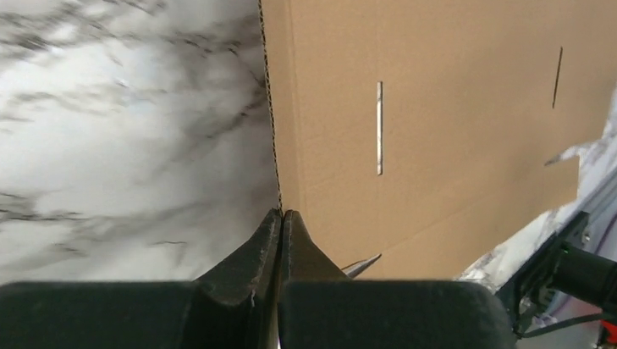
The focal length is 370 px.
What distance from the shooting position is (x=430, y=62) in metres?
0.244

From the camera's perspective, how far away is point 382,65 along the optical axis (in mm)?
218

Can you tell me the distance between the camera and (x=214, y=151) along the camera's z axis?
16.7 cm

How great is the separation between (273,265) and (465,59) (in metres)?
0.238

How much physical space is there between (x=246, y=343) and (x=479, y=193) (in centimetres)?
31.9

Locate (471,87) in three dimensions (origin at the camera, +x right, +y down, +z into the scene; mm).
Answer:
(124, -66, 280)

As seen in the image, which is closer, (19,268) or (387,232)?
(19,268)

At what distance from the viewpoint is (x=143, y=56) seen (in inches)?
5.51

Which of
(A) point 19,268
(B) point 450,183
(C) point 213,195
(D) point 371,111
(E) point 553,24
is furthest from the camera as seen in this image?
(E) point 553,24

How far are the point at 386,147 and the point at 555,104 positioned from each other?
10.11 inches

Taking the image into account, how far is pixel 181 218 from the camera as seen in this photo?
166 mm

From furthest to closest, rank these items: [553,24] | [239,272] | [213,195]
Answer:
1. [553,24]
2. [213,195]
3. [239,272]

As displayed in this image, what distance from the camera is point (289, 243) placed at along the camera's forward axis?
10.4 centimetres

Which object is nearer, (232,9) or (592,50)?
(232,9)

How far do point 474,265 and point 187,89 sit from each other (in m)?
0.331

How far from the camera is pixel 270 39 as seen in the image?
0.553 feet

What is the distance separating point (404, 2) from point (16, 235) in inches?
8.76

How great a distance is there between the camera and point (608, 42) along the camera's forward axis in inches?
16.74

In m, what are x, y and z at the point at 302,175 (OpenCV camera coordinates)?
(-0.003, 0.001, 0.202)

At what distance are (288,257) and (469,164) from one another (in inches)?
10.04

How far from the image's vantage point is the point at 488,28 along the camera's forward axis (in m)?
0.275

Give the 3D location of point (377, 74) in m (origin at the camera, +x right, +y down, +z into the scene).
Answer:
(0.041, -0.059, 0.217)
